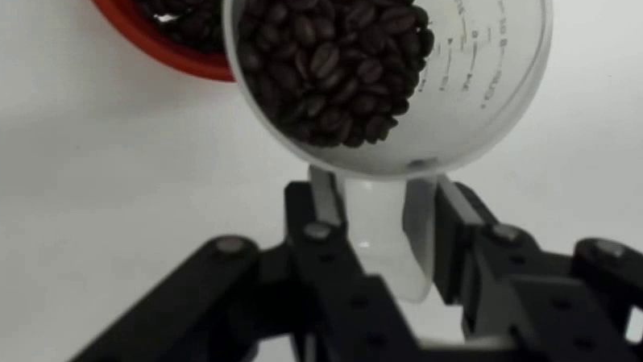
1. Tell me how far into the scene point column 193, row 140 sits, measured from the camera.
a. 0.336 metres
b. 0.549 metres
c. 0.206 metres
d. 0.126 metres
a
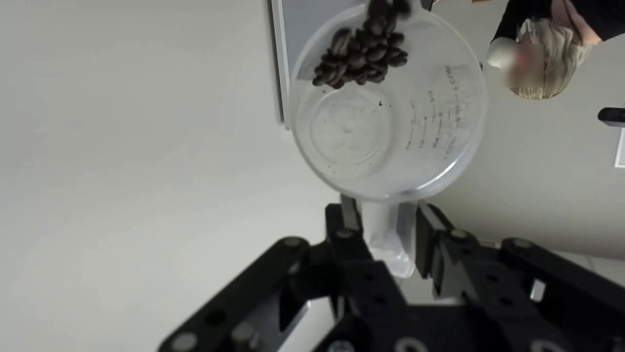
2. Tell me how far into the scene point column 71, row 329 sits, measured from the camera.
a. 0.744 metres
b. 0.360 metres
a
